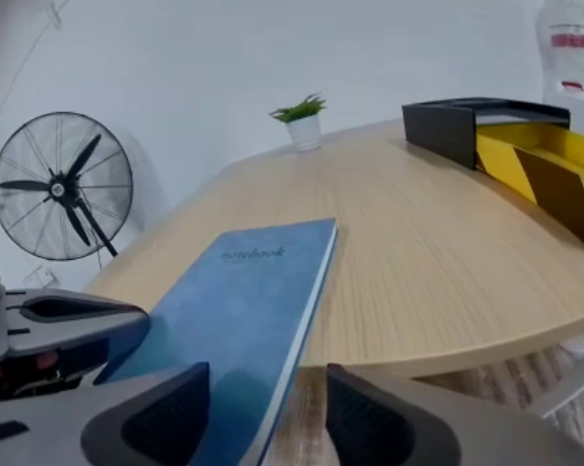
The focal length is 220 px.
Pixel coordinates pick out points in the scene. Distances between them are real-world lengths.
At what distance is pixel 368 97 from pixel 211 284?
982 millimetres

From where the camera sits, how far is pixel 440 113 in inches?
11.53

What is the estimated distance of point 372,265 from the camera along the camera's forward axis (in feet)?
0.533

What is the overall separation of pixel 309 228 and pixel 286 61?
2.983ft

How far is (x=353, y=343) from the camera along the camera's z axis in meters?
0.111

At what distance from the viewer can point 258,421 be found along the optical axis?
0.079 meters

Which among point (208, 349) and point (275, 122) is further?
point (275, 122)

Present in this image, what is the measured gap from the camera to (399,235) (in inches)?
7.26

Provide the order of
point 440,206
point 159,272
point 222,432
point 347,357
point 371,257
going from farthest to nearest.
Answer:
1. point 159,272
2. point 440,206
3. point 371,257
4. point 347,357
5. point 222,432

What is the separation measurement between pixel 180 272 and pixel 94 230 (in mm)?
1180

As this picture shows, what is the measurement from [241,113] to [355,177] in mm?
792

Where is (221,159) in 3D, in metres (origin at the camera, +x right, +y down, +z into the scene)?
(-0.337, -0.364, 1.033)

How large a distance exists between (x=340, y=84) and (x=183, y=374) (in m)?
1.040

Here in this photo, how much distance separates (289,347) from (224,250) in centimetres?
14.3

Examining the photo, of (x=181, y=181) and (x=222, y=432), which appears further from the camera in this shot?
(x=181, y=181)

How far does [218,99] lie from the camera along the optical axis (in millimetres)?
891

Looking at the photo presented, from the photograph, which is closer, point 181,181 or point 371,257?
point 371,257

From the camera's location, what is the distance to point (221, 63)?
81.3 centimetres

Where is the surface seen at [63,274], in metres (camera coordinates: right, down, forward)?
(-2.320, 0.359, 1.577)

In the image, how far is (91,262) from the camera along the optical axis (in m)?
1.459

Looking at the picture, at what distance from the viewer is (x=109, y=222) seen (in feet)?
3.251

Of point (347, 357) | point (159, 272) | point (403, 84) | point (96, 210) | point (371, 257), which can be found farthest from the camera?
point (96, 210)

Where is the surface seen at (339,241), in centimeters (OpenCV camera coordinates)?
(4.3, 0.8, 20.4)
